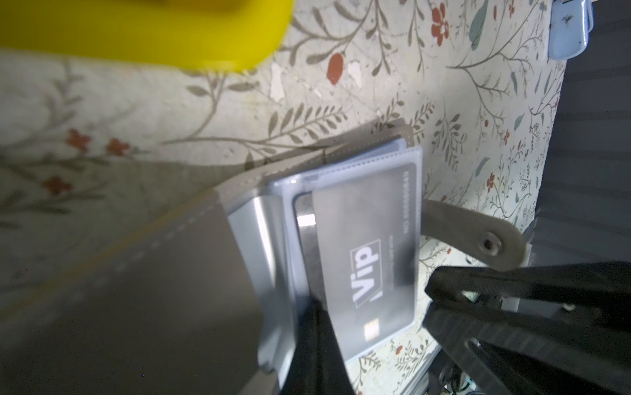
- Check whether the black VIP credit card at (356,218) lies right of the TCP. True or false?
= true
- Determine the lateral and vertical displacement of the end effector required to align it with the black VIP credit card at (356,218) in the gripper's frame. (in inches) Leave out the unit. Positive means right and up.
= [0.7, 1.7]
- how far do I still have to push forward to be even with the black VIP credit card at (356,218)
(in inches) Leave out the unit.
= 0.5
